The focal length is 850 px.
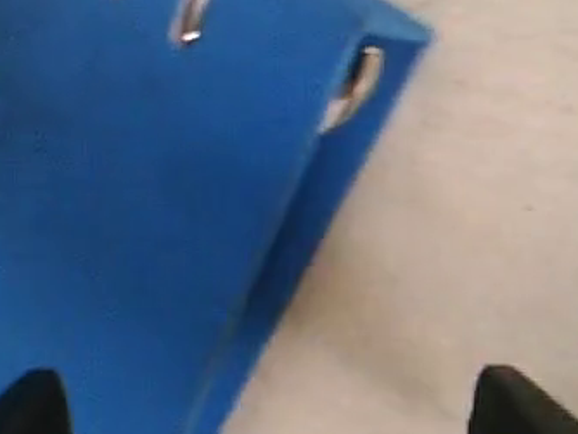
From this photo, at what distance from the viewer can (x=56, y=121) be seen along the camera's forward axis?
0.164 meters

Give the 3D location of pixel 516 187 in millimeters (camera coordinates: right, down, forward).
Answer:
(34, -4, 128)

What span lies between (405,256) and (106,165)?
0.188 ft

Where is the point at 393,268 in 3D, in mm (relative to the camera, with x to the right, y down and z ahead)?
(17, 9, 142)

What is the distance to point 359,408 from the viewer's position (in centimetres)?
14.9

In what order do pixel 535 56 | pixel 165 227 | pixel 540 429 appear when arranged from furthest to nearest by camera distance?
1. pixel 165 227
2. pixel 535 56
3. pixel 540 429

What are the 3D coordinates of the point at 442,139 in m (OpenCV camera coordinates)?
(0.024, -0.012, 0.135)

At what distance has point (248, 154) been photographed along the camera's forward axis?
135 millimetres

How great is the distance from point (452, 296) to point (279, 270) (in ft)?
0.104

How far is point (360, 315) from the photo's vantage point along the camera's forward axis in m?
0.147

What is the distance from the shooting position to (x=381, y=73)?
0.447ft

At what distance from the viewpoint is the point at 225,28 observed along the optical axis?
13.5 cm

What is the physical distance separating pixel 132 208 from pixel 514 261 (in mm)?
67

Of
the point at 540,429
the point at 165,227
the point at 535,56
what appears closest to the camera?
the point at 540,429

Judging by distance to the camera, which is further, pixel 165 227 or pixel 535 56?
pixel 165 227

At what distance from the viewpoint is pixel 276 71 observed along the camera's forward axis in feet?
0.427

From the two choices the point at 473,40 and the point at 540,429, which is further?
the point at 473,40

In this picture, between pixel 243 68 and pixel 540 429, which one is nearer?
pixel 540 429

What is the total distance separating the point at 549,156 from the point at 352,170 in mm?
33

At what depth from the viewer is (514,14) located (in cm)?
12.7

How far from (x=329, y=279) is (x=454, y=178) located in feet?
0.098

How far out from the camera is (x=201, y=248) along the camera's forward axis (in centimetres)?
14.4
